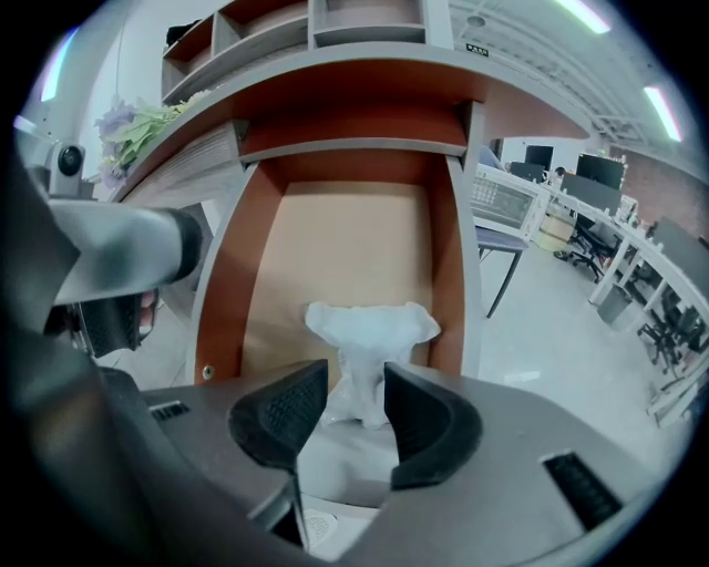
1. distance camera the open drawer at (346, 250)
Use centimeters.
15.6 cm
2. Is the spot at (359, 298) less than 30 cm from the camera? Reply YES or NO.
YES
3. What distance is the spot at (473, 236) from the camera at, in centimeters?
9.0 cm
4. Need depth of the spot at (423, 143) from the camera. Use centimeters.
10.1 cm
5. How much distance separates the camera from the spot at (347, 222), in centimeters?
16.5 cm
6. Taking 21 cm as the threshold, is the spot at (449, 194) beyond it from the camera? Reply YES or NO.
NO
